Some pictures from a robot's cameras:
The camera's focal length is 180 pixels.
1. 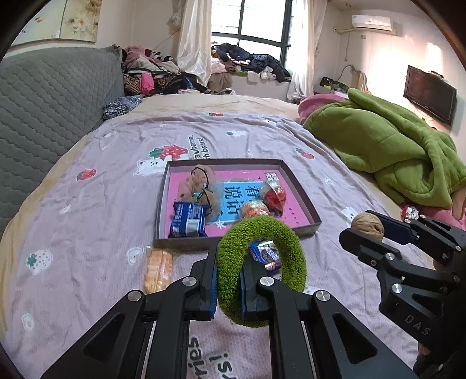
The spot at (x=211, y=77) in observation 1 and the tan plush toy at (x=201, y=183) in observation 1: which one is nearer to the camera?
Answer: The tan plush toy at (x=201, y=183) in observation 1 is nearer.
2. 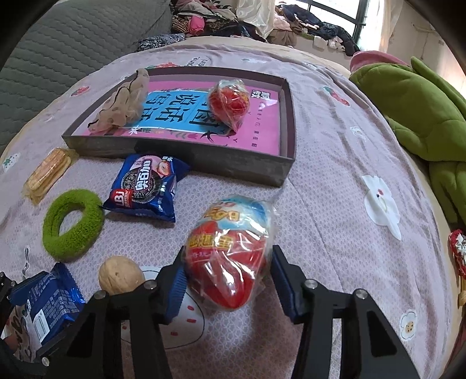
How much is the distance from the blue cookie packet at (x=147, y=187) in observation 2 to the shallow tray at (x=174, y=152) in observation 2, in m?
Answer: Approximately 0.043 meters.
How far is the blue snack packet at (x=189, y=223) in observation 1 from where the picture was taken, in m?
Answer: Its depth is about 0.284 meters.
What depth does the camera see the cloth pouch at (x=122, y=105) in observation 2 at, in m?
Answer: Roughly 0.165 meters from the viewpoint.
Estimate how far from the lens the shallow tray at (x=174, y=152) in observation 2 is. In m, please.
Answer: I'd estimate 0.148 meters.
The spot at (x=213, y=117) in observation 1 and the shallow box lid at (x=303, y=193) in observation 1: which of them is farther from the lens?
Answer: I think the spot at (x=213, y=117) in observation 1.
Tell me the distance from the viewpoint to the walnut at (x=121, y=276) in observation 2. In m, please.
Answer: It's roughly 0.084 meters from the lens.
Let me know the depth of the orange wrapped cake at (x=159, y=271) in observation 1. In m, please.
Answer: It's roughly 0.226 meters from the lens.
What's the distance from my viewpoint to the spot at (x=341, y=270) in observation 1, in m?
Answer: 0.262 meters or so.
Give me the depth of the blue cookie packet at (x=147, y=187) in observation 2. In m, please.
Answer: The camera is 0.125 meters from the blue cookie packet at (x=147, y=187) in observation 2.
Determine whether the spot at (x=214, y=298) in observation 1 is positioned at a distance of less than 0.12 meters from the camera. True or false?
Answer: True
